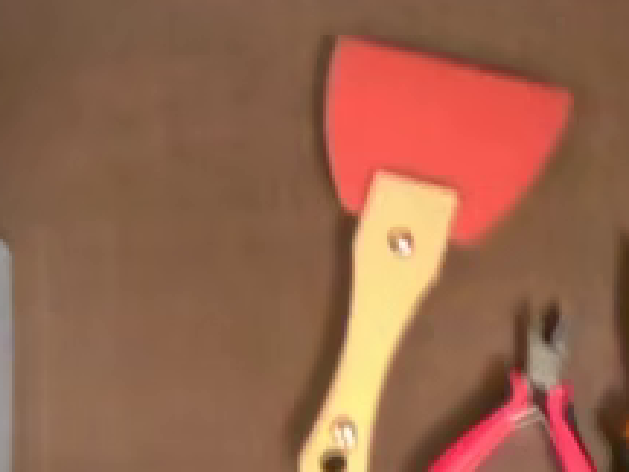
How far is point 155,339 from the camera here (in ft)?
1.29

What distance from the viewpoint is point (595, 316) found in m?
0.37

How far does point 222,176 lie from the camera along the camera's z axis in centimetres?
40.3

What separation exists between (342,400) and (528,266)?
9.2cm

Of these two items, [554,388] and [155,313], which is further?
[155,313]

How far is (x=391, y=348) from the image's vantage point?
365 mm

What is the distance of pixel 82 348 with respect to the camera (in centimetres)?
39.6

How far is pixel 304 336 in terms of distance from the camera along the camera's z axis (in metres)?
0.39

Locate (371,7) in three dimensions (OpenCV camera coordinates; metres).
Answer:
(0.025, -0.101, 0.411)

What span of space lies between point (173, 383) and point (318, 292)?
6.9cm

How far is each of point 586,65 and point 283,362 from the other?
0.580 ft

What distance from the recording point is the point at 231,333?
38.9cm

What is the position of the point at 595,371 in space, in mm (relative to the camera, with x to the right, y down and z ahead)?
(109, 52, 368)

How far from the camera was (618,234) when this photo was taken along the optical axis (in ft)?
1.24

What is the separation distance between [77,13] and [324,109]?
12.5cm

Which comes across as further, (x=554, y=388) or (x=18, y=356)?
(x=18, y=356)

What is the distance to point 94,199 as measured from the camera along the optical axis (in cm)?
40.9

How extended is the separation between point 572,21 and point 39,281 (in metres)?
0.25

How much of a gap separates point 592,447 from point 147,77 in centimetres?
24.1

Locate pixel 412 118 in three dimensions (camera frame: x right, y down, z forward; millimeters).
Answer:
(40, -48, 383)
